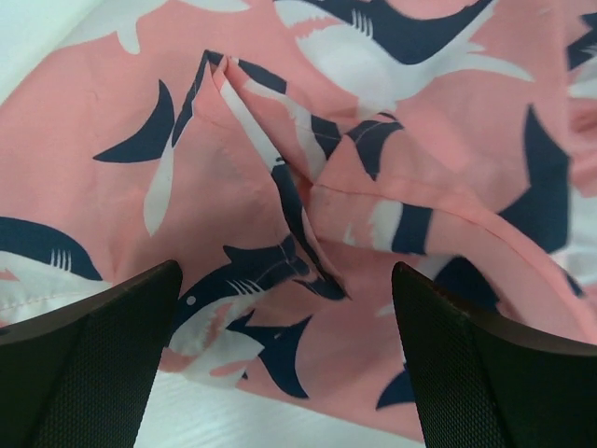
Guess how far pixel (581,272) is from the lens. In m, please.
0.170 meters
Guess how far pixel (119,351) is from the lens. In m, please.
0.097 meters
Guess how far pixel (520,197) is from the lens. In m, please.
0.158 meters
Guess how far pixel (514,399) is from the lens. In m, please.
0.063 meters
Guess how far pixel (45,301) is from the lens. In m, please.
0.156 meters
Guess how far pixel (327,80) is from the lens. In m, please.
0.177 meters
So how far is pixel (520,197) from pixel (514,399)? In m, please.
0.120 meters
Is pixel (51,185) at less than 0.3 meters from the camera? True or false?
true
